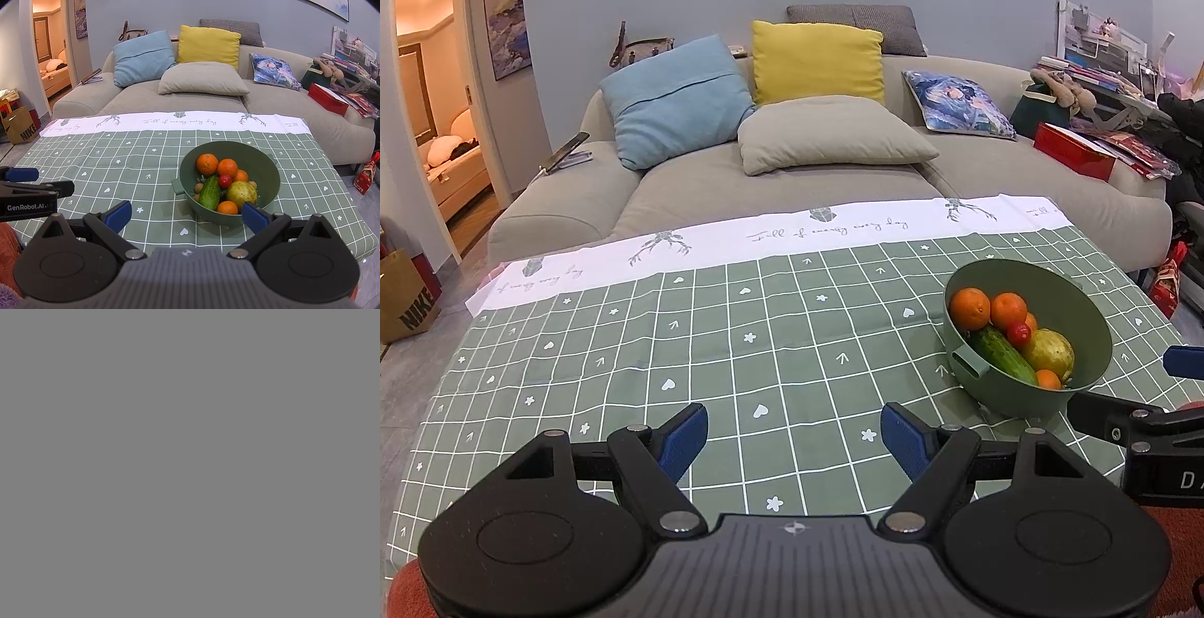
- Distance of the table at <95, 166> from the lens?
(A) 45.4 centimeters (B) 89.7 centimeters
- A
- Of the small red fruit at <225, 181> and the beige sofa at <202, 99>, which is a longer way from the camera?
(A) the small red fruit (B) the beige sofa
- B
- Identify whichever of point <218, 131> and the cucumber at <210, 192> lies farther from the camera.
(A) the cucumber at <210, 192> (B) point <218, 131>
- B
